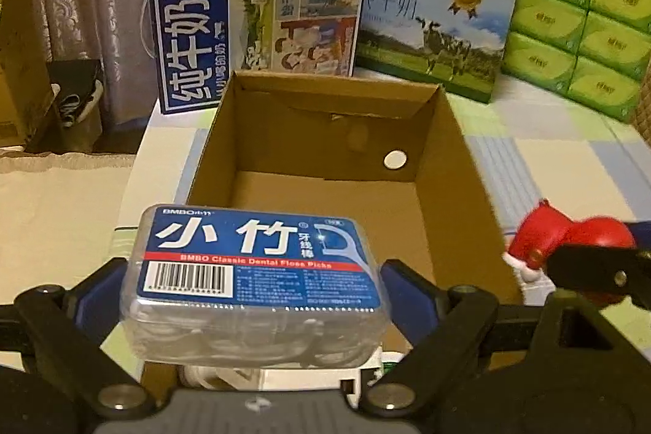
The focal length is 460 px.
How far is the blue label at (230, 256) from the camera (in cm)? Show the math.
Physical size ≈ 7.0 cm
Edges: (144, 251), (369, 266)
Size in the image = √((369 - 144)² + (266 - 251)²) = 225 px
Depth = focal length × physical size / size in the image = 460 × 7.0 / 225 = 14.3 cm
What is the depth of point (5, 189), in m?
0.88
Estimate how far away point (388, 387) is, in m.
0.06
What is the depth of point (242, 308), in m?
0.12
